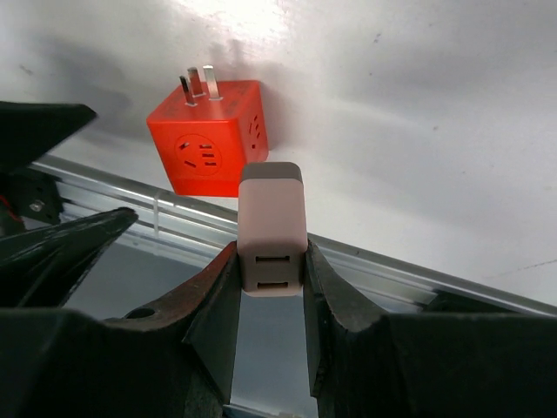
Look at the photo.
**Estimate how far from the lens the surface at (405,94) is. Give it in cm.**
22.4

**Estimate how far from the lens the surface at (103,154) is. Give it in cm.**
30.8

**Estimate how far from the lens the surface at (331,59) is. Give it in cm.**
21.8

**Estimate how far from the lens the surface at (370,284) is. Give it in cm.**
36.3

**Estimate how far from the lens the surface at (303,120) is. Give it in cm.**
25.0

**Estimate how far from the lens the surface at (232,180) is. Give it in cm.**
22.2

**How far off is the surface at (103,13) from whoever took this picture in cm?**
22.4

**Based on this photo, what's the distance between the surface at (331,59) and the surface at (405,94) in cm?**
5.4

